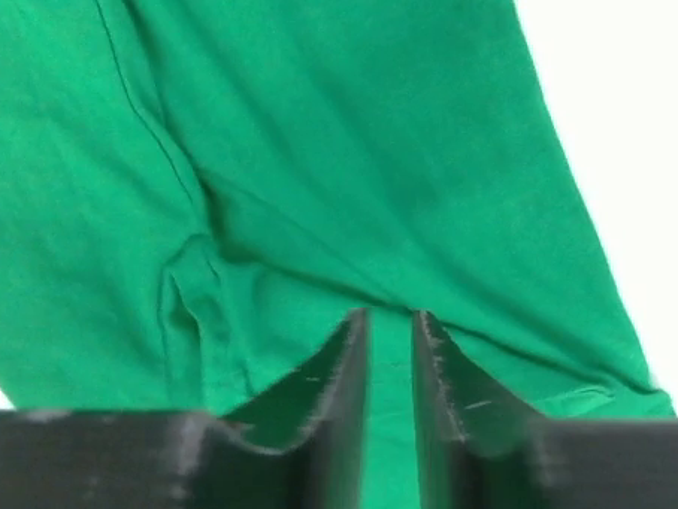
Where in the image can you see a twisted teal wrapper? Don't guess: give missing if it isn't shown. missing
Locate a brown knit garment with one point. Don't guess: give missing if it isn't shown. missing
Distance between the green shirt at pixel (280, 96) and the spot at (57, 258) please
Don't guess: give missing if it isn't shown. 0.082m.
